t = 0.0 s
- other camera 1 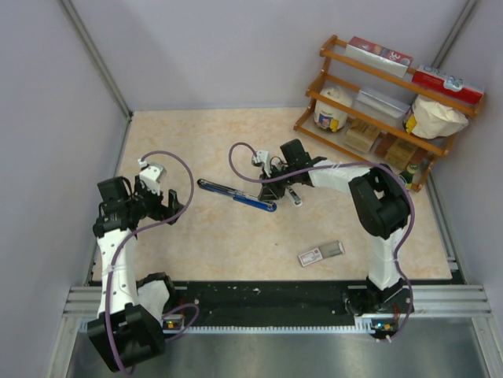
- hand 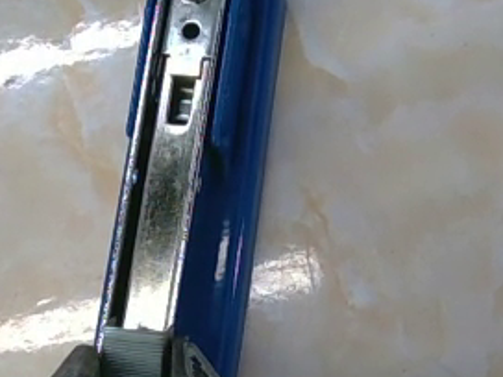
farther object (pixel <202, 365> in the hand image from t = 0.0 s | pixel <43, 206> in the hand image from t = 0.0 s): pixel <43, 206> in the hand image from t = 0.0 s
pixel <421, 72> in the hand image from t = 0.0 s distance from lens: 0.181 m
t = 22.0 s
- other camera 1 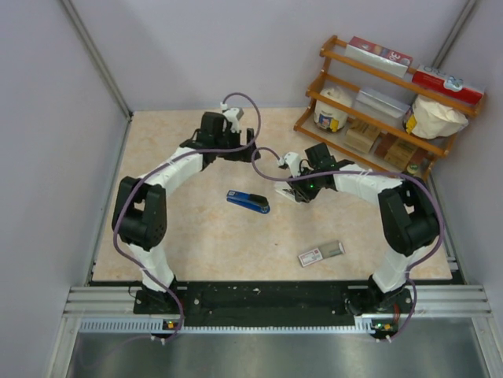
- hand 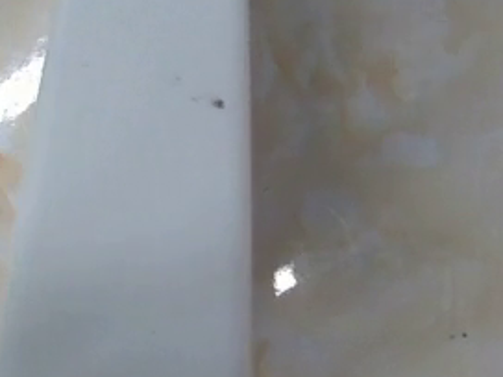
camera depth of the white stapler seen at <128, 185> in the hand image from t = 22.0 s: 0.086 m
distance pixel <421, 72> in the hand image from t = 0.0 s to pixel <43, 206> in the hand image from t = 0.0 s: 0.100 m
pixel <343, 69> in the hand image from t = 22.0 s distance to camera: 0.161 m
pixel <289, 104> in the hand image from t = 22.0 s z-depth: 0.161 m
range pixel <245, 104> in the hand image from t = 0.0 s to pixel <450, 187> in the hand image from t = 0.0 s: 0.051 m
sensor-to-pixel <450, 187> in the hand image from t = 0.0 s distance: 0.176 m
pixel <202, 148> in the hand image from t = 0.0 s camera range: 0.160 m
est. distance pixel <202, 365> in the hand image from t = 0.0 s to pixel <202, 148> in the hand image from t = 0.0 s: 0.051 m
